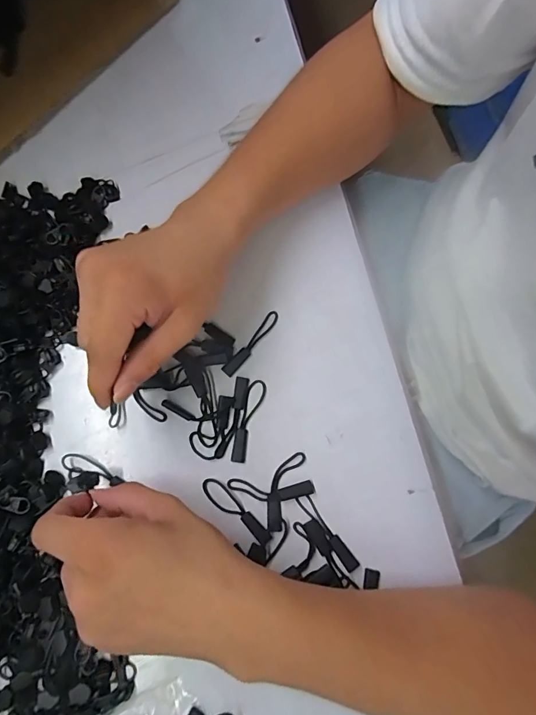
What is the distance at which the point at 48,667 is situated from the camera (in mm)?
243

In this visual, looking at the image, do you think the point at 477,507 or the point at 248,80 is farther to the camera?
the point at 248,80

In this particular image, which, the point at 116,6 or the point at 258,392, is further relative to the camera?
the point at 116,6

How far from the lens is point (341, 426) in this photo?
310mm

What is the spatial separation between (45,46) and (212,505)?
415mm

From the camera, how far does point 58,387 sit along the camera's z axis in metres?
0.294

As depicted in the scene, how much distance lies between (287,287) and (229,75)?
0.944ft

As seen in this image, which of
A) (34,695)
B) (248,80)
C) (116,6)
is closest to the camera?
(34,695)

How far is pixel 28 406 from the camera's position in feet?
0.919

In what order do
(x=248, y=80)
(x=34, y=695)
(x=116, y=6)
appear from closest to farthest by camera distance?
(x=34, y=695)
(x=116, y=6)
(x=248, y=80)

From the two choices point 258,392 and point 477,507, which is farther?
point 477,507

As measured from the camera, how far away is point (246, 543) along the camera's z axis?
0.923ft

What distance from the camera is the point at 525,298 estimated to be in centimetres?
32.9

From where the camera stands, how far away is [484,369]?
358 millimetres

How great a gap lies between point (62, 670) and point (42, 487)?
0.366ft

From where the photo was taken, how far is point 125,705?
0.249 meters

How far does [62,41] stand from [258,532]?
0.446 meters

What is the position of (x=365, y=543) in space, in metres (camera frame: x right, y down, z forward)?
(0.065, 0.128, 0.292)

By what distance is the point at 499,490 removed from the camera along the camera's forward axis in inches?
15.03

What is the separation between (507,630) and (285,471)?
0.483 ft

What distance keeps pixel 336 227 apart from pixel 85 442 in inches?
9.91

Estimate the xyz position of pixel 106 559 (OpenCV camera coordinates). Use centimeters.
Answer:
(-7.7, 9.5, 18.7)

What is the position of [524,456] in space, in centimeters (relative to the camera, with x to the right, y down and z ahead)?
(21.3, 8.4, 37.6)
